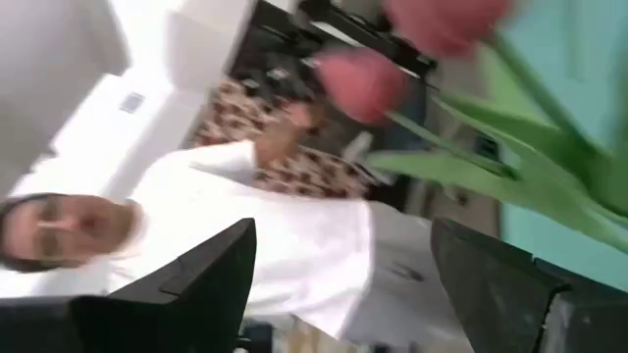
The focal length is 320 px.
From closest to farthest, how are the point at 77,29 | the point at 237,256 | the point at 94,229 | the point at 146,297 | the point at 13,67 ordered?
the point at 146,297 → the point at 237,256 → the point at 94,229 → the point at 13,67 → the point at 77,29

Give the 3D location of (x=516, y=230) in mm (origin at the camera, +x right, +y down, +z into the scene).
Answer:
(258, 72, 417)

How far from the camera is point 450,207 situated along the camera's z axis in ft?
6.594

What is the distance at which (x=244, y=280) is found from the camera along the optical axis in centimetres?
9.1

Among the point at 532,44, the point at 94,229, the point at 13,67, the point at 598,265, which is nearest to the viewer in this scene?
the point at 598,265

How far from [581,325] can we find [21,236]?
0.831 meters

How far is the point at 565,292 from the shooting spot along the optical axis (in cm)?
6.0

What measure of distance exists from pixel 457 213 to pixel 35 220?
1899 millimetres

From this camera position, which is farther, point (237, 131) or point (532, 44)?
point (237, 131)

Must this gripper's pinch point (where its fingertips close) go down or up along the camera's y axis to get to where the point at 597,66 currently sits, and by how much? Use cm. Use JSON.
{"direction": "up", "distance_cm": 15.4}

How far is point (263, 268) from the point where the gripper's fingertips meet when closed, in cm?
56.5

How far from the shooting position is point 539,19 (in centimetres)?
52.3

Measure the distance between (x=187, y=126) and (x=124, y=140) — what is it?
528 mm

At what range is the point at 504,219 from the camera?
1.447 feet

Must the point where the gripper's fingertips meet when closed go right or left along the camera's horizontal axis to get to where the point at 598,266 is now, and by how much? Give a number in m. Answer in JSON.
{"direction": "right", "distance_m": 0.260}

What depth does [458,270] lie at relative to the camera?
8.8 centimetres

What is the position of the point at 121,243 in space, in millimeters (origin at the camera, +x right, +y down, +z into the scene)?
(-419, 142, 664)

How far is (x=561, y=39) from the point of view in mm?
459

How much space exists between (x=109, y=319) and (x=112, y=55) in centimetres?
345.4

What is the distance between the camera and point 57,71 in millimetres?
2452

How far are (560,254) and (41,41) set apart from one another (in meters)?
3.160

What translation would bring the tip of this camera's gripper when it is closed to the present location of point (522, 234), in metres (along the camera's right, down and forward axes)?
(0.247, 0.056, 0.295)

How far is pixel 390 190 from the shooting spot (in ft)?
8.255

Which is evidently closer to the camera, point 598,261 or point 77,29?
point 598,261

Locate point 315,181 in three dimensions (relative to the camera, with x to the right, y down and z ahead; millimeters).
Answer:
(-38, 42, 2411)

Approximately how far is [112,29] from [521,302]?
131.46 inches

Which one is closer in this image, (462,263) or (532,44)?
(462,263)
